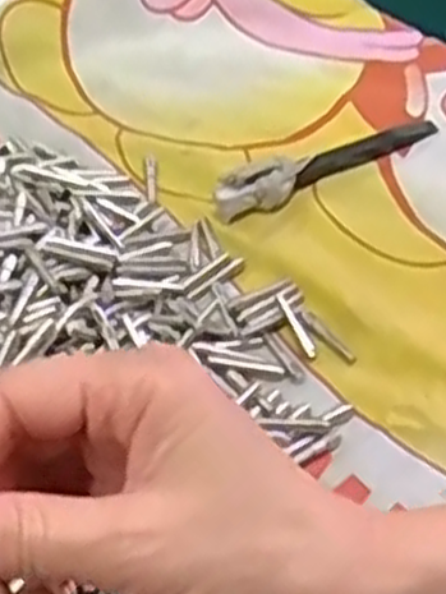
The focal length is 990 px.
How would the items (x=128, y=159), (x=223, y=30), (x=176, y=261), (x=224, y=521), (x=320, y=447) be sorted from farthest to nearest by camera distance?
1. (x=223, y=30)
2. (x=128, y=159)
3. (x=176, y=261)
4. (x=320, y=447)
5. (x=224, y=521)

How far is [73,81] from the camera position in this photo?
499 mm

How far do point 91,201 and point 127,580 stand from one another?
0.246 m

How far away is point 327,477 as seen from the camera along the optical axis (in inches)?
13.60

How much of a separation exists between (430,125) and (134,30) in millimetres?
159

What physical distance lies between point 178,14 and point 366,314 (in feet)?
0.696

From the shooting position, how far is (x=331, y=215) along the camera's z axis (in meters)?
0.428

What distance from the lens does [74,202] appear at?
0.435m

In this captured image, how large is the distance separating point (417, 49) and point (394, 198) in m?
0.101

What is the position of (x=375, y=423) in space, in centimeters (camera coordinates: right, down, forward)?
(5.6, 4.6, 35.8)

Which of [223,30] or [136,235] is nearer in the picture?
[136,235]

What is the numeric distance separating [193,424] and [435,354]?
171 millimetres

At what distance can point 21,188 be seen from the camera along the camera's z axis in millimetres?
438

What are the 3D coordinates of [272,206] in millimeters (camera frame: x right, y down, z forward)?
(21, -38, 430)

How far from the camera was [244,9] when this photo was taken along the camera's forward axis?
1.708 ft

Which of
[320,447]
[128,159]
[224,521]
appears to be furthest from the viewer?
[128,159]

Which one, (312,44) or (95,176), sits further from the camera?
(312,44)

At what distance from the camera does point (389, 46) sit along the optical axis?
0.496m

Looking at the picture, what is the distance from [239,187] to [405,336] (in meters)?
0.098

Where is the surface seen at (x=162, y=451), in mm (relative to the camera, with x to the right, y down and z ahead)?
(-14, 35, 225)

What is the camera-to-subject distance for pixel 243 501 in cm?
21.8

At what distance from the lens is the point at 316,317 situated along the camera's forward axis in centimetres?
38.9

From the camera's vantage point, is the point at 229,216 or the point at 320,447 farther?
the point at 229,216
